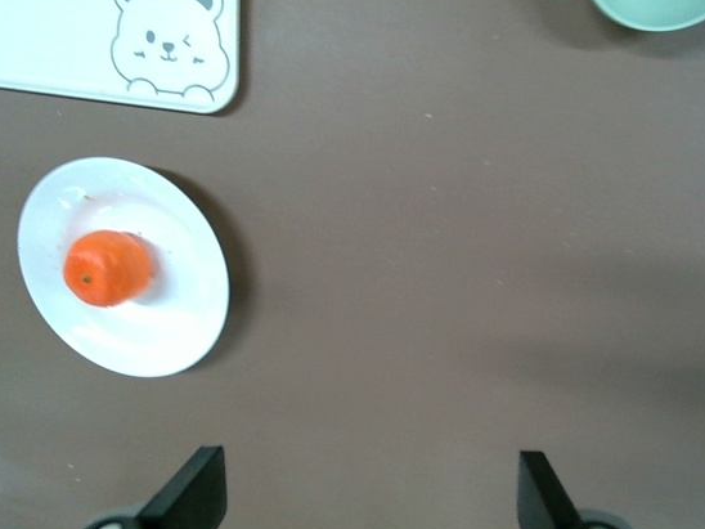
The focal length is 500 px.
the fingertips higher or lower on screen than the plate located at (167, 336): Lower.
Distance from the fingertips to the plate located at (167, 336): 436 millimeters.
